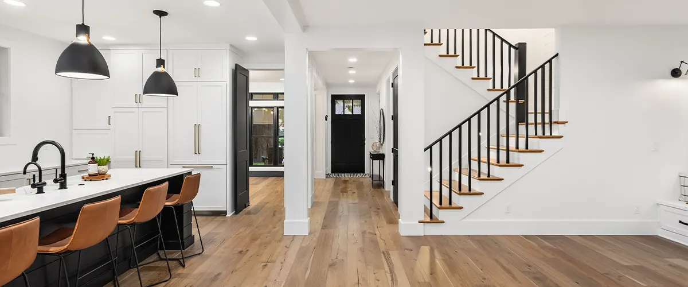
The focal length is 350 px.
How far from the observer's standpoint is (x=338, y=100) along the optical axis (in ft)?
32.4

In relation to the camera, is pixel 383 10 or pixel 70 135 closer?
pixel 383 10

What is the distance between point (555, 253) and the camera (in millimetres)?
3475

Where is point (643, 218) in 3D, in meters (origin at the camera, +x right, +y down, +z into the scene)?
(3.59, 0.90, 4.15)

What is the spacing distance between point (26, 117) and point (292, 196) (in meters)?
3.59

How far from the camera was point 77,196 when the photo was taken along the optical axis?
2.26 metres

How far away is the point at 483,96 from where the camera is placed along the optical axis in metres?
5.27

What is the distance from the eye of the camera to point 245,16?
3.88 m

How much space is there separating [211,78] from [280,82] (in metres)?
4.46

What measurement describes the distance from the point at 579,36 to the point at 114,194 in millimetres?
5201

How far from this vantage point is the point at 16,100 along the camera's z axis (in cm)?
432

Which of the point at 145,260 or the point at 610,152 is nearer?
the point at 145,260

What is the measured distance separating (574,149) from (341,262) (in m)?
3.10

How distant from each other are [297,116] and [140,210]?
79.6 inches

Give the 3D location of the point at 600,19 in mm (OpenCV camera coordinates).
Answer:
(2932, -1412, 3965)

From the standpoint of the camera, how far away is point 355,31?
13.6 feet

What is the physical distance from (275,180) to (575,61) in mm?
6852

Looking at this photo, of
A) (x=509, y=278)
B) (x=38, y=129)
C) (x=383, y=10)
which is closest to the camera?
(x=509, y=278)

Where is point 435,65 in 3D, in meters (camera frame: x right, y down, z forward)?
(1.39, -1.19, 5.26)

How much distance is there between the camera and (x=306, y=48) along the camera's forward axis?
164 inches

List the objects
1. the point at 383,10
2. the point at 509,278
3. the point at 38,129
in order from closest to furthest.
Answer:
the point at 509,278 → the point at 383,10 → the point at 38,129

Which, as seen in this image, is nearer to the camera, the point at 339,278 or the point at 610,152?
the point at 339,278

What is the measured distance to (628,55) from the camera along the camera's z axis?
416 cm
